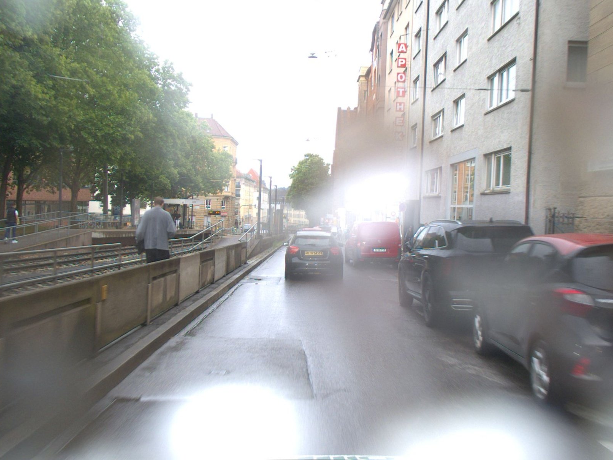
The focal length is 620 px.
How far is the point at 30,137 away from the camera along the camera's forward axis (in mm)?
35518

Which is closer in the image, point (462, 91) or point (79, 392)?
point (79, 392)

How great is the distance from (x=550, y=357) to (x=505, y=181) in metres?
17.5

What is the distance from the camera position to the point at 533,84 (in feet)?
59.6

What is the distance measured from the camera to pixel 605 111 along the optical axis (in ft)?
45.1

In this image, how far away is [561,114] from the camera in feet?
58.0

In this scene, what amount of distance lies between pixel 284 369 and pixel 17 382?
3.28 m

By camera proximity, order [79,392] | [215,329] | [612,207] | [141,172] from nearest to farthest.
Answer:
[79,392] < [215,329] < [612,207] < [141,172]

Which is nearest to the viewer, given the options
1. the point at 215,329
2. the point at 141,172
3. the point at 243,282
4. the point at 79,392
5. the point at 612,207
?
the point at 79,392

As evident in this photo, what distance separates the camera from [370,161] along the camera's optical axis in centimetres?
6441

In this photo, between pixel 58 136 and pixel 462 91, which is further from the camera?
pixel 58 136

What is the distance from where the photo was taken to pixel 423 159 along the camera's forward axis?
34907 mm

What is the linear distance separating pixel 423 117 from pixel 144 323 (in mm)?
29066

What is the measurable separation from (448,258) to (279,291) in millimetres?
6801

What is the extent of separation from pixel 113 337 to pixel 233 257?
1155 centimetres

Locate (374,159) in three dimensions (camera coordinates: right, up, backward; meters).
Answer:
(6.71, 6.65, -61.13)

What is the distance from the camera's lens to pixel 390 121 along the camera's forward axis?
4666 centimetres

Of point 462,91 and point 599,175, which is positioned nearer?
point 599,175

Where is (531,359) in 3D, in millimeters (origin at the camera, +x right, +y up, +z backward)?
(1875, -1027, -5137)

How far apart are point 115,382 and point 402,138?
34.3 meters

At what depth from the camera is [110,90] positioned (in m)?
39.1

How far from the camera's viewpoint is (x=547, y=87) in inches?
693

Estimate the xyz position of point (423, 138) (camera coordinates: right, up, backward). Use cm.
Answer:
(663, 495, -3499)
